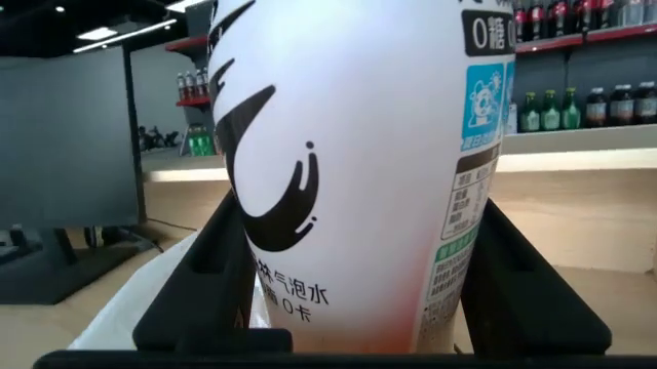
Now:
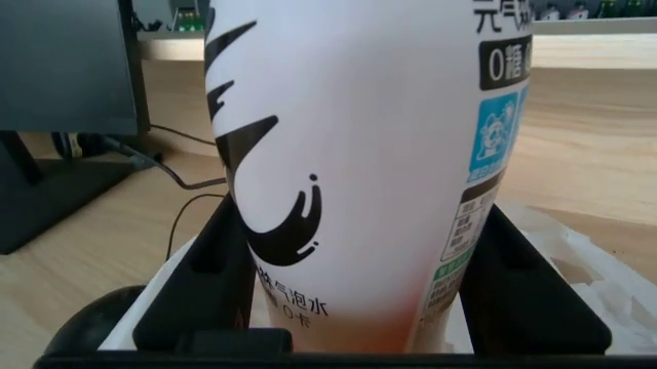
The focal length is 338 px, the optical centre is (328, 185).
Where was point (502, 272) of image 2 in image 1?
on the gripper
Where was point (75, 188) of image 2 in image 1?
[98, 264]
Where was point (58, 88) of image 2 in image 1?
[95, 201]
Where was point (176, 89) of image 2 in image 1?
[166, 196]
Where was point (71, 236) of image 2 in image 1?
[93, 291]
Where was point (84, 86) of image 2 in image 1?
[110, 199]
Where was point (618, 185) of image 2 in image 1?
hidden
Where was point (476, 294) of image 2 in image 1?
on the gripper
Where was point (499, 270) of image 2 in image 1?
on the gripper
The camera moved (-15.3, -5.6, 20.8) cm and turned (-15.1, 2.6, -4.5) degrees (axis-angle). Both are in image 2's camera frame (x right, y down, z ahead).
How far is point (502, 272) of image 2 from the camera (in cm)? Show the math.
In image 1: it moves with the camera, so can't triangulate
Estimated depth ≈ 8.1 cm
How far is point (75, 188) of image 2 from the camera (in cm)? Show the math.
In image 1: (98, 264)
Lens distortion: small
Corrected for the turn = (98, 264) rotated by (15.1, -2.6, 4.5) degrees = (78, 156)
Shift in y = 156 − 188 = -32 px
Pixels from centre = 156 − 185 = -29 px
Depth = (focal length × move down − pixels from centre × move ahead) / shift = (338 × (-5.6) − (-29) × 20.8) / (-32) = (-1892.8 − (-603.2)) / (-32) = -1289.6 / (-32) = 40.3 cm
